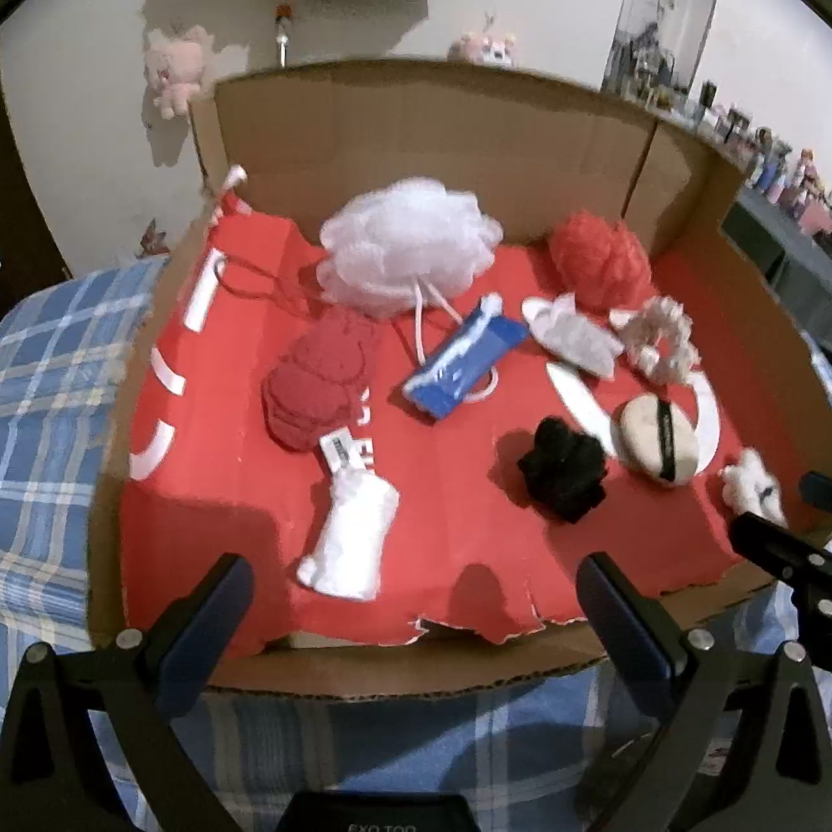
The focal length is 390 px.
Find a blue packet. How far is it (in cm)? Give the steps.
Position in the image: (464, 361)
Opposite edges: (445, 340), (482, 377)
Size in the image = √((482 - 445)² + (377 - 340)²) = 52 px
True size ≈ 2.5 cm
Distance = focal length × true size / size in the image = 390 × 2.5 / 52 = 18.8 cm
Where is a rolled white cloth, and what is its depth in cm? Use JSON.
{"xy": [352, 537], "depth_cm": 13.5}
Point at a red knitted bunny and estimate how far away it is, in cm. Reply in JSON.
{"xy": [320, 383], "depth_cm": 15.9}
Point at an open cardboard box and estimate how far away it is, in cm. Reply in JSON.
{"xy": [426, 153], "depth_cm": 19.6}
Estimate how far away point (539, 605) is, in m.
0.141
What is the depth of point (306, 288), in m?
0.222
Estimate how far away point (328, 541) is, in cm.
13.4
